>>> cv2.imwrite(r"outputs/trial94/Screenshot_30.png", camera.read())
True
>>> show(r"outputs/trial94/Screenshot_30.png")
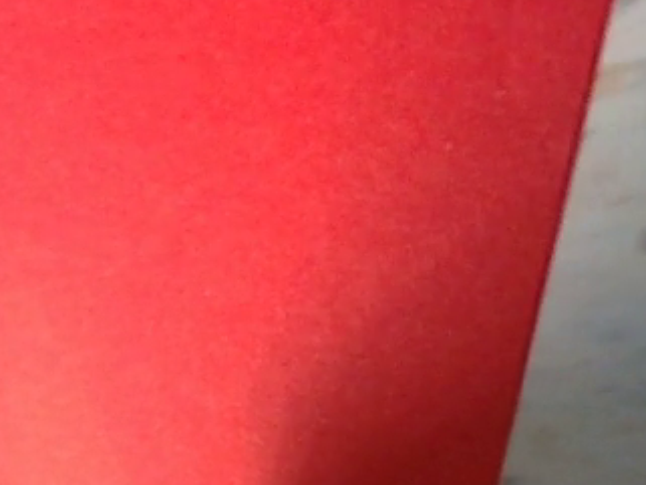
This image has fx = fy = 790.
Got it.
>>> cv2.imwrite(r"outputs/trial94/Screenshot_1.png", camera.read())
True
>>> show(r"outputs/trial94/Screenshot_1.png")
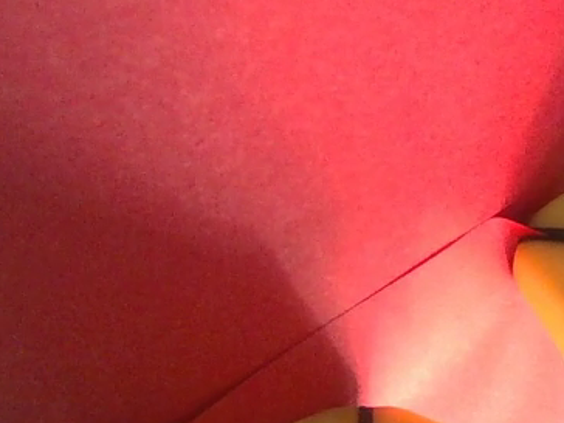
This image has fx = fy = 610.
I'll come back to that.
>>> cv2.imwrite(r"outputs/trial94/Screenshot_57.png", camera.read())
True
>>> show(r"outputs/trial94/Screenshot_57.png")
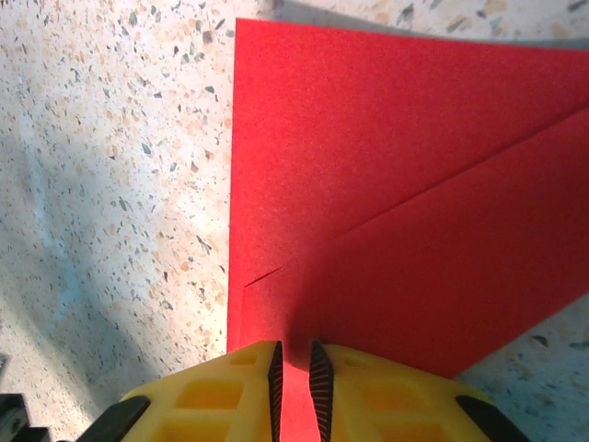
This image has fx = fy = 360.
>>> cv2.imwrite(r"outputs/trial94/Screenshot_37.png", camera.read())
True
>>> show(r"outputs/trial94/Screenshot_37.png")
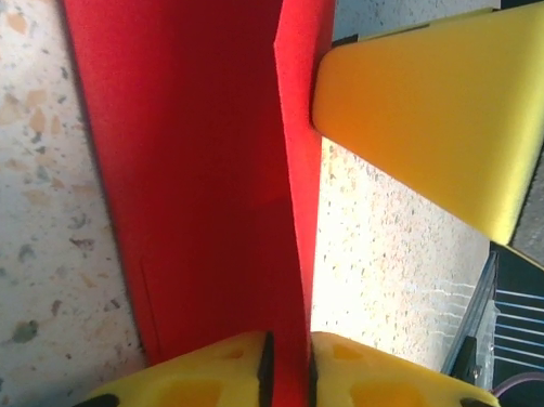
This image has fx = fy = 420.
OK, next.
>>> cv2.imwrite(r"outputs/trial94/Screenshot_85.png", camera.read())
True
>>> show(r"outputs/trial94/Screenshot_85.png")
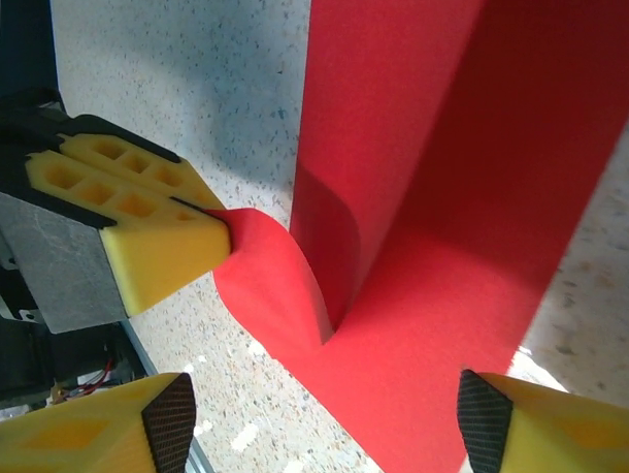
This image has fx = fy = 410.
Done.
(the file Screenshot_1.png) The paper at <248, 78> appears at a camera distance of six centimetres.
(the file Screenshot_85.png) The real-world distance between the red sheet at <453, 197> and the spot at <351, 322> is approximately six centimetres.
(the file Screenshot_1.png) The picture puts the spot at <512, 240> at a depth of nine centimetres.
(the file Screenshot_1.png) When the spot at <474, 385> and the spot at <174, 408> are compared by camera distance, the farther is the spot at <474, 385>.
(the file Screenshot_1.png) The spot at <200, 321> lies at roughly seven centimetres from the camera.
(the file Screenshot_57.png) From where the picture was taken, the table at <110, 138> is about twelve centimetres away.
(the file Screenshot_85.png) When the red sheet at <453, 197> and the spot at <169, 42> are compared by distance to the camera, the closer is the red sheet at <453, 197>.
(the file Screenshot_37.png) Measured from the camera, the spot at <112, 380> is eight centimetres away.
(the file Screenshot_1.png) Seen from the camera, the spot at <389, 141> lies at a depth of seven centimetres.
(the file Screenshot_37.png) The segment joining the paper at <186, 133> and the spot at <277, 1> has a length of three centimetres.
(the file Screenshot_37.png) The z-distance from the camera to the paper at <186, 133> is eight centimetres.
